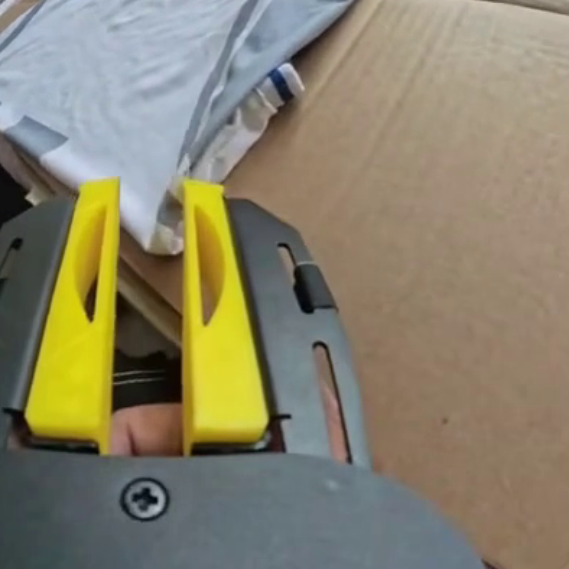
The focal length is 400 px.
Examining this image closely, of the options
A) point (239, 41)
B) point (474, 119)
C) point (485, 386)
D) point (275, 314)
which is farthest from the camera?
point (239, 41)

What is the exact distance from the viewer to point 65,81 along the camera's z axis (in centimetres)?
34.7

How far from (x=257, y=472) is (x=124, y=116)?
297 millimetres

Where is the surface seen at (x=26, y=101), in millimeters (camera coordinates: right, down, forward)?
(-288, -205, 362)

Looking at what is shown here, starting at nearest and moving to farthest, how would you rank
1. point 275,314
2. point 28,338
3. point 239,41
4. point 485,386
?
point 28,338, point 275,314, point 485,386, point 239,41

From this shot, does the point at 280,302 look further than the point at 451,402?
No

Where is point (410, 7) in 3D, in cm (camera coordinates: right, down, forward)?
(10.1, -17.8, 23.9)

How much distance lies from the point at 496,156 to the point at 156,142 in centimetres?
20.7

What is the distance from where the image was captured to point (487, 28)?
213 mm

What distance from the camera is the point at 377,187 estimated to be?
7.98 inches

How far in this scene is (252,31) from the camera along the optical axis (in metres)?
0.249

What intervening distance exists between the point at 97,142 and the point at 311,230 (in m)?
0.190

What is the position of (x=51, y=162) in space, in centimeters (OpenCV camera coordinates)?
(-18.2, -9.4, 27.2)

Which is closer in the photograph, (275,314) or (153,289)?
(275,314)

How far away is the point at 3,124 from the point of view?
0.356 meters

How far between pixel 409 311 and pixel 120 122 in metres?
0.246

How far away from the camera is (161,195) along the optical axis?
0.753ft

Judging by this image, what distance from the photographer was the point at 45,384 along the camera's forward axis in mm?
61

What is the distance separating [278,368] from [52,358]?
4.1cm

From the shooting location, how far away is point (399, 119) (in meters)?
0.213

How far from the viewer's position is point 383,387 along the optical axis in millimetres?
168
